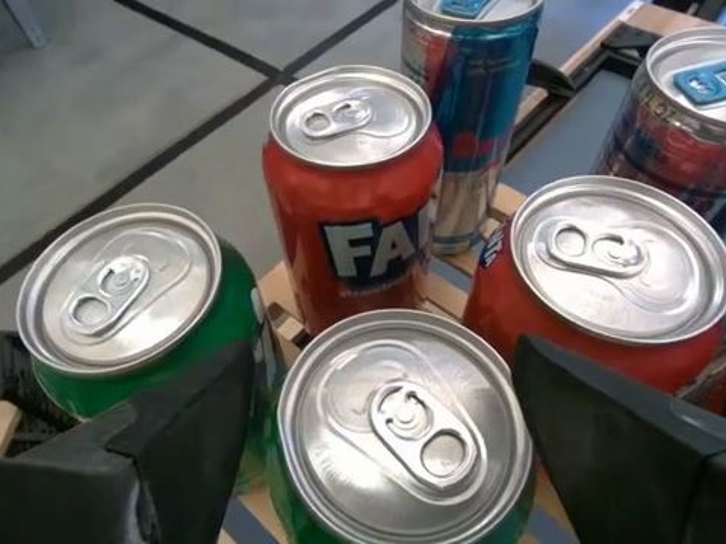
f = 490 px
<question>From this vantage point, how far off is the point at (310, 58), in inches? Round it. Digits only.</question>
<answer>68</answer>
<question>From this vantage point, how far off is the point at (421, 82), in inches? Round it. Digits only.</question>
<answer>8</answer>
<question>From this vantage point, how far off is the point at (8, 102), in inches? Round it. Digits only.</question>
<answer>64</answer>
<question>From this vantage point, how far off is the point at (519, 455), in inches? Round it. Digits only.</question>
<answer>4</answer>
<question>From this vantage point, how far off is the point at (32, 198), in inches? Round it. Digits only.</question>
<answer>55</answer>
